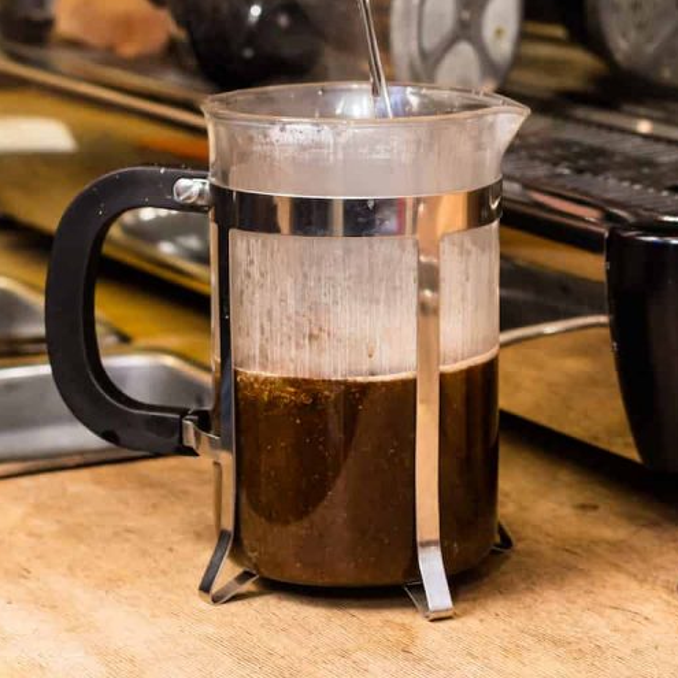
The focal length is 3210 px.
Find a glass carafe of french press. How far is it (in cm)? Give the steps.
Position in the image: (329, 330)
Edge pixels: (314, 89), (344, 586)
Span in pixels = √((344 - 314)² + (586 - 89)²) = 498 px
True span ≈ 16.1 cm
Distance from the camera = focal length · true span / span in pixels = 3210 · 16.1 / 498 = 103.8 cm
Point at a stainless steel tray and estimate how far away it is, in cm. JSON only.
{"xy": [10, 414], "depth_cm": 130.2}
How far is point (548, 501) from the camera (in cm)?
114.8
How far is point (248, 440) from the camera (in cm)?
104.5
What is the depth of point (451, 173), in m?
1.03
